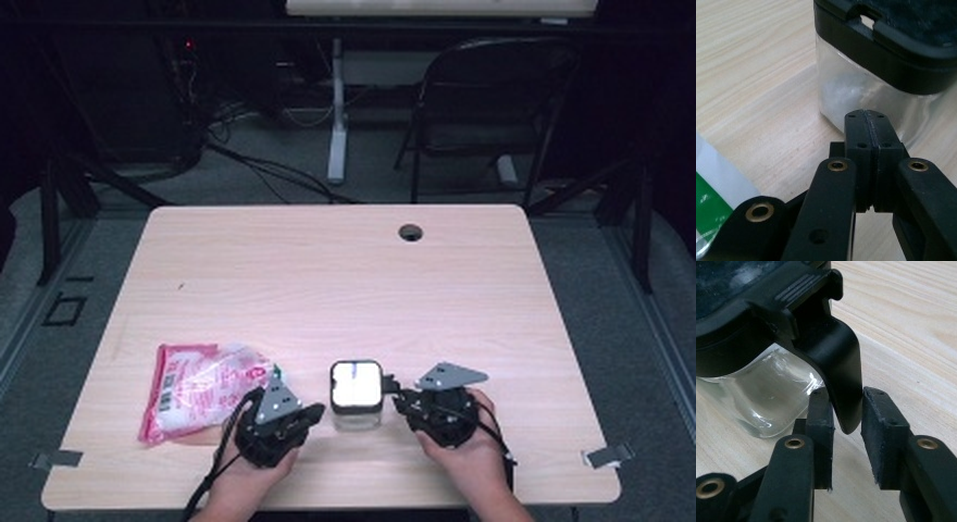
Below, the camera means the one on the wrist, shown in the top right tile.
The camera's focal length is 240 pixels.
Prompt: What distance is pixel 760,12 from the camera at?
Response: about 24.2 centimeters

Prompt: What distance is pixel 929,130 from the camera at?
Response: about 16.5 centimeters

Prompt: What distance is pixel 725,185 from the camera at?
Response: about 9.2 centimeters

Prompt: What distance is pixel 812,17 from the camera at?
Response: about 23.8 centimeters

